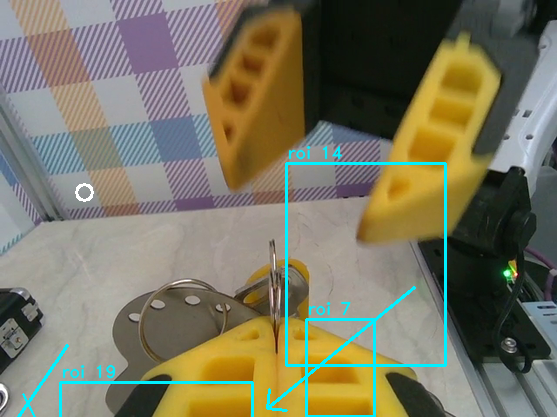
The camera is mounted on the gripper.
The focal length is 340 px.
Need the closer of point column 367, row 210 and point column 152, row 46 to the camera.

point column 367, row 210

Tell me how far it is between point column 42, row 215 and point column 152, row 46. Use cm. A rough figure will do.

46 centimetres

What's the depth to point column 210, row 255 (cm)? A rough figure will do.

53 centimetres

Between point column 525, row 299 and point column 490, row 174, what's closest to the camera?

point column 490, row 174

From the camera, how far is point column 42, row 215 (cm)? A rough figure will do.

77 centimetres

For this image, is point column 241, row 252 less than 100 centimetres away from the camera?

yes

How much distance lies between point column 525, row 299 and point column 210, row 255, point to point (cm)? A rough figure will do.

41 centimetres

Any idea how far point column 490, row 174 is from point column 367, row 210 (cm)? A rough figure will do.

28 centimetres

